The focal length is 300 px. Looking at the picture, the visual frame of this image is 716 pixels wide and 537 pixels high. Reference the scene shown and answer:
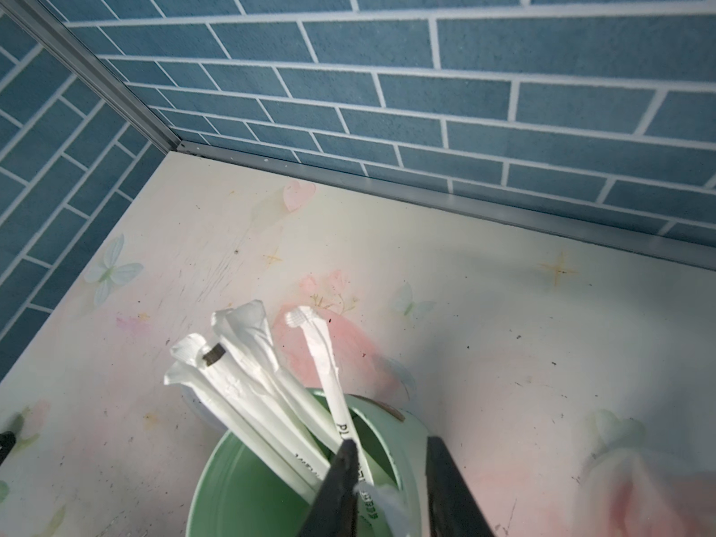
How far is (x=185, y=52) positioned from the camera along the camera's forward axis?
38.5cm

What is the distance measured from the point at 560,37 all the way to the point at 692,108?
98 millimetres

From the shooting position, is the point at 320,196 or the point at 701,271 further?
the point at 320,196

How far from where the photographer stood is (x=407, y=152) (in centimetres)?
35.0

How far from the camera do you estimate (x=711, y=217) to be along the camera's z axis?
234mm

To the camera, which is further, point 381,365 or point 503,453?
point 381,365

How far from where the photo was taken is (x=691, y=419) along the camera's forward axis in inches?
7.99

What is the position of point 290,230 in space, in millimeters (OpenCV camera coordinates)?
(-88, -46, 415)

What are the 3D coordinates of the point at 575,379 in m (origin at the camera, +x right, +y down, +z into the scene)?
(0.185, 0.088, 0.238)

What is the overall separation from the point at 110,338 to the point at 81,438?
115 mm

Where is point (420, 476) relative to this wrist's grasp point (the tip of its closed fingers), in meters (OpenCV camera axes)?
(0.018, 0.028, 0.030)

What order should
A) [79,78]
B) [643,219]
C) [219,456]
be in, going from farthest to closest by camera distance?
[79,78]
[643,219]
[219,456]

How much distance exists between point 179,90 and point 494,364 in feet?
1.766

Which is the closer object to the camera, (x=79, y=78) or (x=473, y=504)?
(x=473, y=504)

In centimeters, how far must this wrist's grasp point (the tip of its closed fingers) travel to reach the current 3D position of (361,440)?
4.0

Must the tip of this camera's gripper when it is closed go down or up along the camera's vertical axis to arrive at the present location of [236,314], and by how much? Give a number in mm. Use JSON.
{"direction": "up", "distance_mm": 36}

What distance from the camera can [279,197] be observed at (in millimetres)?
444

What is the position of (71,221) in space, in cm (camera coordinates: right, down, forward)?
(-47.2, -7.2, 54.7)

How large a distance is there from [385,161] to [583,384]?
0.306m

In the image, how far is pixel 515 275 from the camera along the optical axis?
29.0 centimetres

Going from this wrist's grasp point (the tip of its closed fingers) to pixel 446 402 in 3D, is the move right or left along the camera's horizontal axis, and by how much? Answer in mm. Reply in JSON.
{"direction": "right", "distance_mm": 72}

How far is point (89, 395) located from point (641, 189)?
648mm

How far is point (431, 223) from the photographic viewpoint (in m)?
0.347

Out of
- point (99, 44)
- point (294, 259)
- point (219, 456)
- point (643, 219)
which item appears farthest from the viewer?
point (99, 44)

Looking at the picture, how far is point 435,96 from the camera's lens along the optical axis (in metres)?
0.271

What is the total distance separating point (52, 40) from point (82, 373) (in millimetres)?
429

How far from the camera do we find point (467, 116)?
10.69 inches
